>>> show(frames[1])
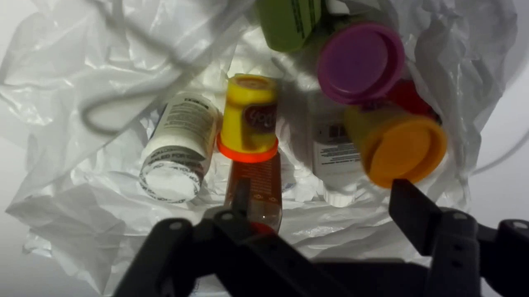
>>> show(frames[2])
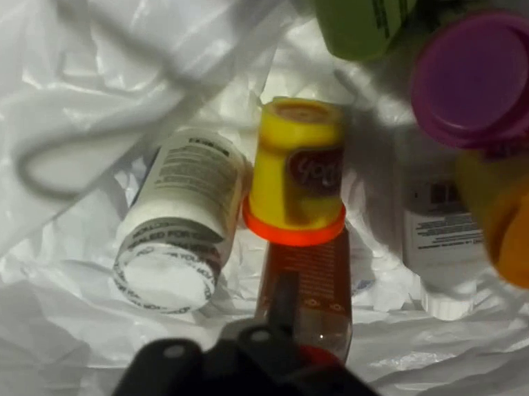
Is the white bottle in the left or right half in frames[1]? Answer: left
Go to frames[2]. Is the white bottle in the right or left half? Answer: left
